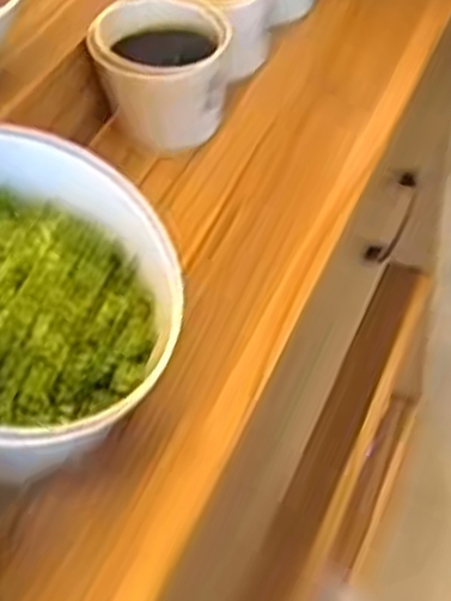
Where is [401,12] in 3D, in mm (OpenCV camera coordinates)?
(284, -463, 1490)

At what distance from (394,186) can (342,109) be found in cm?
10.2

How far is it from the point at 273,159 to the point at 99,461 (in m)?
0.421

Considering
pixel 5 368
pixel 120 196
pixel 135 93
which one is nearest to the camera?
pixel 5 368

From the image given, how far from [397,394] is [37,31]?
86.7cm

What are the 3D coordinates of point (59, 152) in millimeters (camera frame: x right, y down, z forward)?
(-109, -96, 601)

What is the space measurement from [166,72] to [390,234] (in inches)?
11.97

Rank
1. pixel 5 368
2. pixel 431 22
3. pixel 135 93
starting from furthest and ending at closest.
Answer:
pixel 431 22 → pixel 135 93 → pixel 5 368

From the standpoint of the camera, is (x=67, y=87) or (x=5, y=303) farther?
(x=67, y=87)

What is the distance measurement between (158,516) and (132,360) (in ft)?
0.313

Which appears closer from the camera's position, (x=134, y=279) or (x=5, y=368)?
(x=5, y=368)

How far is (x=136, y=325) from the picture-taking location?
2.003ft

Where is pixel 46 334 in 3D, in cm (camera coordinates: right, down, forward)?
(-10.8, 2.0, 56.6)

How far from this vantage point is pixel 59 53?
93.3cm

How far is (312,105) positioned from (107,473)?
429mm

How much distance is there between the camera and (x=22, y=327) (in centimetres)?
56.3

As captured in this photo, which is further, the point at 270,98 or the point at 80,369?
the point at 270,98

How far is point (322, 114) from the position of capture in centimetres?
87.1

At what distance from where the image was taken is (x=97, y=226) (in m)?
0.633

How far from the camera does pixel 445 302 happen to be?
1.731 meters

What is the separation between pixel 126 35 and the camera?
0.811 m

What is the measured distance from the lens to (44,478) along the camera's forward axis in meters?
0.573

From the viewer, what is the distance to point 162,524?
59.7cm
